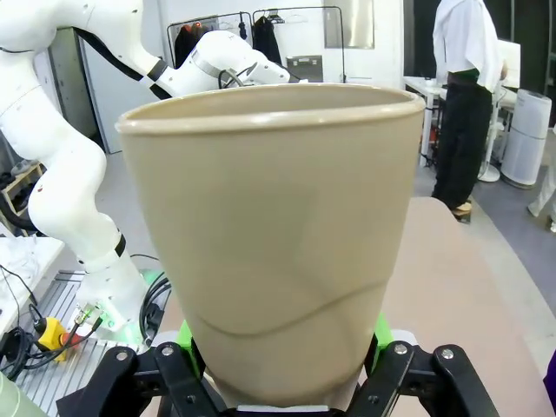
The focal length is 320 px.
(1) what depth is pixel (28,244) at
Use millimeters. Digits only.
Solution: 823
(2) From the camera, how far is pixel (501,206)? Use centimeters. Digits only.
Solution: 208.4
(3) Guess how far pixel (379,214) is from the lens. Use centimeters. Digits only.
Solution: 6.9
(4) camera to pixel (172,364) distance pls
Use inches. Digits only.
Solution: 3.6
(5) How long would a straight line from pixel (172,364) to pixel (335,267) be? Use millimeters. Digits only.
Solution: 64
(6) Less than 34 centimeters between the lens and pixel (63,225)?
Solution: nope
